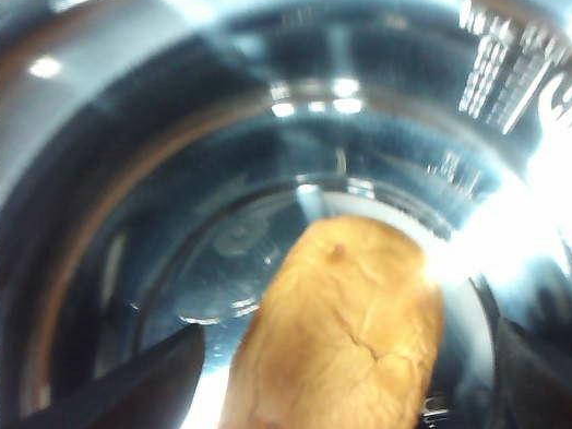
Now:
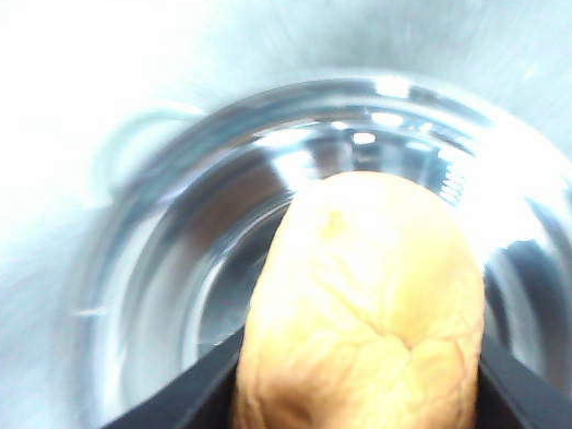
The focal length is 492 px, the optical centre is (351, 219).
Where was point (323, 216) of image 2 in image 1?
moved
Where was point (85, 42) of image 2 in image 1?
out of view
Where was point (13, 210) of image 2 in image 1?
out of view
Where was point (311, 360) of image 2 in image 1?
moved
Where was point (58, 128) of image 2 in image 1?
out of view
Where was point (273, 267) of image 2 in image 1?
moved
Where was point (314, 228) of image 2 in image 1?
moved
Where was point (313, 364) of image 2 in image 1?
moved
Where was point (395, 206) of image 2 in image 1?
moved
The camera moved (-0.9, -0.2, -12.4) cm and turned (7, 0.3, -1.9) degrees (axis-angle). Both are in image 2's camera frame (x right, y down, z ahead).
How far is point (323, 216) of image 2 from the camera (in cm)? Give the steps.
In image 1: it moved, so can't triangulate
Depth ≈ 10.8 cm
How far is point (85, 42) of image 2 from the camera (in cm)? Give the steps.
In image 1: out of view, so can't triangulate
Depth ≈ 41.9 cm
